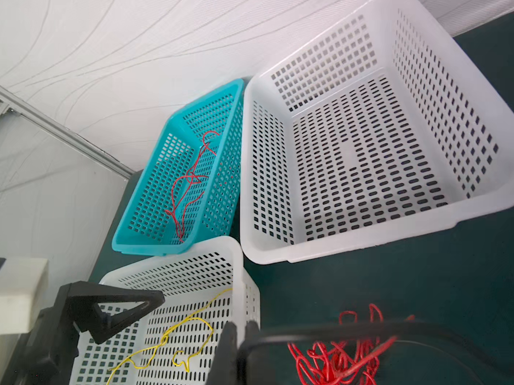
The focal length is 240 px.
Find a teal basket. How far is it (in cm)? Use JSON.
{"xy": [145, 235], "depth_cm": 54.1}
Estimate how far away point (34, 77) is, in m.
0.608
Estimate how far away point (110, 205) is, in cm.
86.0
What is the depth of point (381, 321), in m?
0.268
